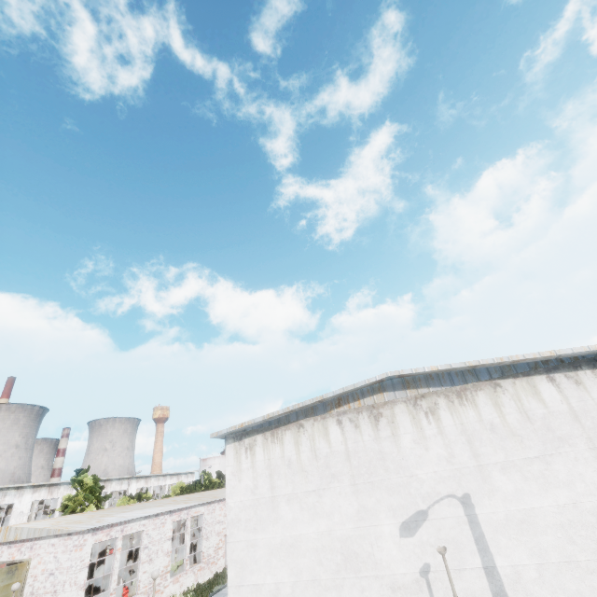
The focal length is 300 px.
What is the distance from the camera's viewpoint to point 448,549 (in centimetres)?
984

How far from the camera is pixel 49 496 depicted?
43.2 m

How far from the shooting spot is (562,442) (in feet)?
32.7

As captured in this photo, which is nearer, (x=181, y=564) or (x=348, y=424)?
(x=348, y=424)

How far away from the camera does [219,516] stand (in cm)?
2622

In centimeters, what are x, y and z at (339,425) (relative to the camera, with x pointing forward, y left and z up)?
(1267, -172, -541)

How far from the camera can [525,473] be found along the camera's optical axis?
32.7 ft

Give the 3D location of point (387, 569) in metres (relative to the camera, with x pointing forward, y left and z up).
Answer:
(10.16, -3.03, -9.22)

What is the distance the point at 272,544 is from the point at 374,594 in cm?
393

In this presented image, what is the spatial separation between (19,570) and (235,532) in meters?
13.8

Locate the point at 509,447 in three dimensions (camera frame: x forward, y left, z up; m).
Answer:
(10.40, -7.36, -5.18)

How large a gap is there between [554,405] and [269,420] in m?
11.0

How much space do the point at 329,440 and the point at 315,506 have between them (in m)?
2.43

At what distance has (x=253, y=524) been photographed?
1220 cm

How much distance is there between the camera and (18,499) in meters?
39.9

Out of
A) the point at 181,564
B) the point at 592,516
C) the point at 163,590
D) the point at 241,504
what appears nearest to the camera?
the point at 592,516

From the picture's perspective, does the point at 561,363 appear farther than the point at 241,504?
No

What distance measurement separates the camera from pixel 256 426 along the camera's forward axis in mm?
13938

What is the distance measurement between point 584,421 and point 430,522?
245 inches

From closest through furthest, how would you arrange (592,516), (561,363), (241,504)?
(592,516), (561,363), (241,504)

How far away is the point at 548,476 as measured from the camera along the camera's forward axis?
9.75 meters

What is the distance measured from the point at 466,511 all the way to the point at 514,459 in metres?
2.41
